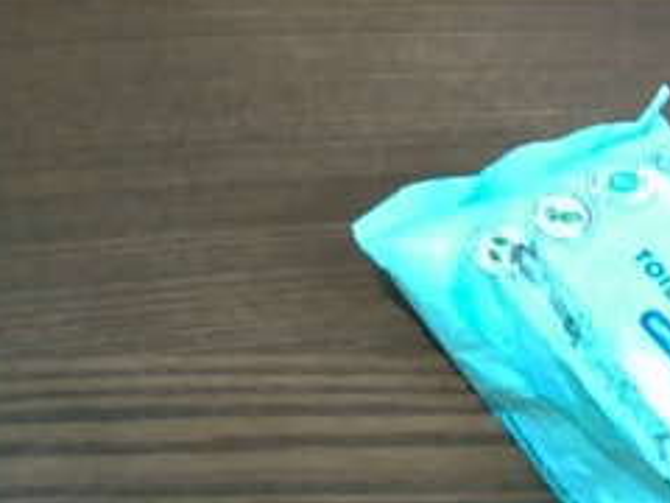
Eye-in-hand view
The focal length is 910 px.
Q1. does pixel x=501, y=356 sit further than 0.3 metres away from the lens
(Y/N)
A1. N.

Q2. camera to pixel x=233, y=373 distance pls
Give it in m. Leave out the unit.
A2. 0.212

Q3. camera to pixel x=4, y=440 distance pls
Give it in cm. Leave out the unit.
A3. 19.4

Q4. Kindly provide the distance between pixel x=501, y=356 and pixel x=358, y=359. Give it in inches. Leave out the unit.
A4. 1.3

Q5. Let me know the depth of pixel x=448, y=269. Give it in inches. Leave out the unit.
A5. 8.3

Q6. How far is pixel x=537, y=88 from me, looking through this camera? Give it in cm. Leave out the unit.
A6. 27.5

